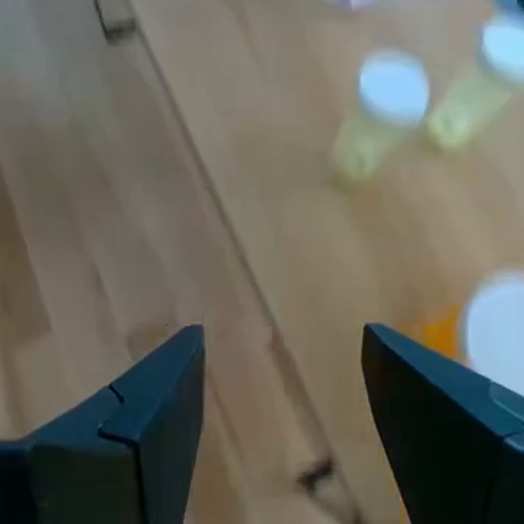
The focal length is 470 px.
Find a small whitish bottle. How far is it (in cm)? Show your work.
Location: (387, 115)
Edge pixels: (353, 111), (412, 131)
Apparent size = √((412 - 353)² + (131 - 111)²) = 62 px
True size ≈ 2.3 cm
Depth = focal length × true size / apparent size = 470 × 2.3 / 62 = 17.4 cm
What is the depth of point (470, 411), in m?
0.066
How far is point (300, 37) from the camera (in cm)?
24.7
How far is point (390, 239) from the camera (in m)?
0.216
